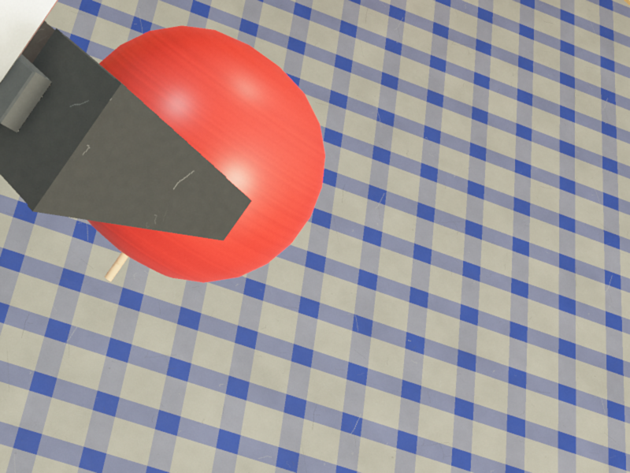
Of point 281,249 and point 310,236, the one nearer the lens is point 281,249.
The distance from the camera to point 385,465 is 1.40 m.
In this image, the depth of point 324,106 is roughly 1.64 m.
